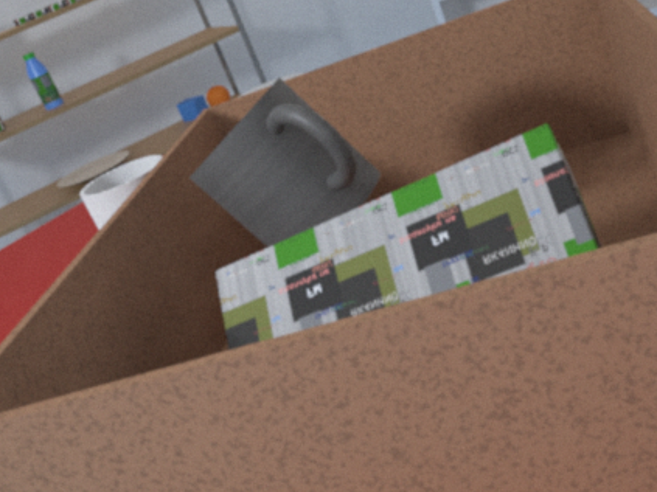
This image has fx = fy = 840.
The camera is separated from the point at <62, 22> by 102.1 inches.
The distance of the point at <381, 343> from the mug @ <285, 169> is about 8.1 inches.
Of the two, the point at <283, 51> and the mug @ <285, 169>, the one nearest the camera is the mug @ <285, 169>.
